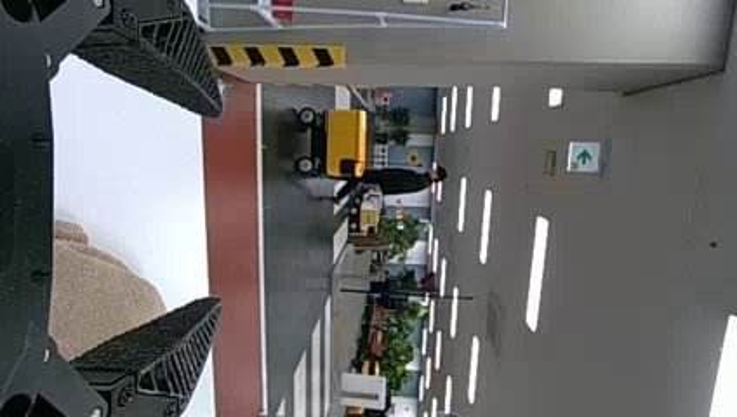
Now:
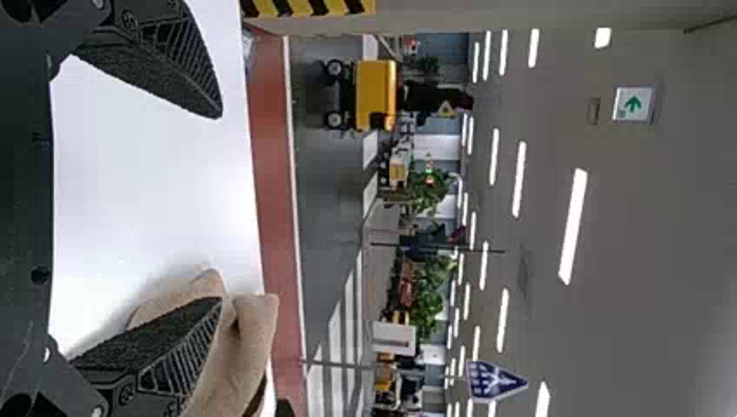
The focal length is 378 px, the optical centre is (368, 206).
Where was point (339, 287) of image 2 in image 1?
[306, 336]
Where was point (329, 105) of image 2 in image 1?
[301, 150]
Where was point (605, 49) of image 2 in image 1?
[558, 107]
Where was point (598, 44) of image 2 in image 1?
[552, 102]
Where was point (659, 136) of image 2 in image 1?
[610, 187]
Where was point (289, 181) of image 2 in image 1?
[256, 225]
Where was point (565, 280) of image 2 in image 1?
[532, 327]
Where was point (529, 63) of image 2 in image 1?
[492, 117]
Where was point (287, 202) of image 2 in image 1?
[254, 246]
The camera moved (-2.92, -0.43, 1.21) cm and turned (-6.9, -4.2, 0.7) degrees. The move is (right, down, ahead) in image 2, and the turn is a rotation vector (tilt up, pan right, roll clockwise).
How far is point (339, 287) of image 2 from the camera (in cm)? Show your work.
Match in image 1: (306, 336)
Lens distortion: small
Without the rotation = (306, 336) rotated by (6.9, 4.2, -0.7) degrees = (337, 287)
Disparity in x = 337 − 339 = -2 px, too small to triangulate
Estimated depth ≈ 519.4 cm
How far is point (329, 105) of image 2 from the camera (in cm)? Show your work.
Match in image 1: (301, 150)
Lens distortion: small
Without the rotation = (301, 150) rotated by (6.9, 4.2, -0.7) degrees = (327, 104)
Disparity in x = 327 − 329 = -2 px, too small to triangulate
Estimated depth ≈ 435.9 cm
